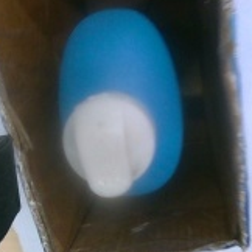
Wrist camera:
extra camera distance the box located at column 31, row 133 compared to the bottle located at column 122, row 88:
1.5 inches.
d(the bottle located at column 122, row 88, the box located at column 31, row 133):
2.4 inches.
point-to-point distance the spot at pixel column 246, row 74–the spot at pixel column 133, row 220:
6.7 inches.
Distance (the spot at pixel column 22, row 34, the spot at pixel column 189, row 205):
5.3 inches.
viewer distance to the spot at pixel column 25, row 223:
14.4 inches.
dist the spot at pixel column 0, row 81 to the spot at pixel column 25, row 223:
10.0 inches.
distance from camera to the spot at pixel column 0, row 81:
5.8 inches.
